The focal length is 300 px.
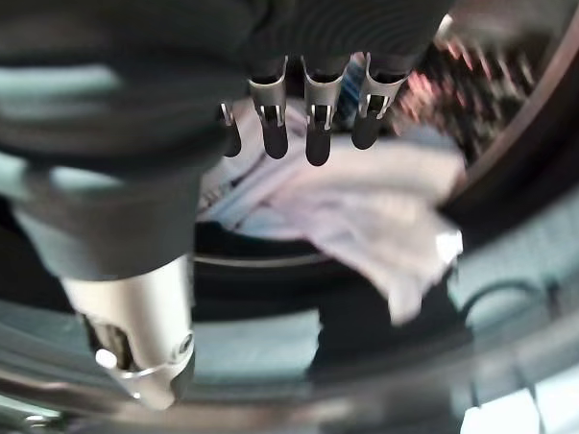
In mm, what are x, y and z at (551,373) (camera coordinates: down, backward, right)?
(86, -166, 143)

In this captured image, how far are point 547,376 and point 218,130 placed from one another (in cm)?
21.6

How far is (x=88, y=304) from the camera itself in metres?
0.067

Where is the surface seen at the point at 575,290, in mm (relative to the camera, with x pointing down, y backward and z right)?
(40, -166, 155)

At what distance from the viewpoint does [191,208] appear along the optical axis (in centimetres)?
6.6

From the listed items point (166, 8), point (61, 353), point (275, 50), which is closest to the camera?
point (166, 8)

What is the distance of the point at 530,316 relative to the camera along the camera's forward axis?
172 mm

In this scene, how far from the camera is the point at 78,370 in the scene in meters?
0.167

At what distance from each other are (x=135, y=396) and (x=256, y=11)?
105 mm

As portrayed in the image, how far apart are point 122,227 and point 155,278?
1.7 cm

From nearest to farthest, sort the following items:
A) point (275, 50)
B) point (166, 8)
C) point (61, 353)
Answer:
point (166, 8), point (275, 50), point (61, 353)

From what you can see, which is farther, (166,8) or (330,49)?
(330,49)

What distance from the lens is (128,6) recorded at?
0.126 ft

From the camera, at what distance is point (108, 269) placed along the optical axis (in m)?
0.062

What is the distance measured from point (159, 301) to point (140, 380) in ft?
0.097

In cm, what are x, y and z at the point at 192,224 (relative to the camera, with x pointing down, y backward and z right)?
(0.2, -7.0, -2.3)

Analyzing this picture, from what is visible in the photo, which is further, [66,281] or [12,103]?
[66,281]

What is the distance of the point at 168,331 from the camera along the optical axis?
0.261 feet

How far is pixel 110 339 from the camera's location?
7.4cm

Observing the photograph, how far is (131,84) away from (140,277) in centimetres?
4.1

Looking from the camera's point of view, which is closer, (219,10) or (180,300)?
(219,10)

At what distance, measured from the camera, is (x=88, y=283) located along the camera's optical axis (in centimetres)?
6.4
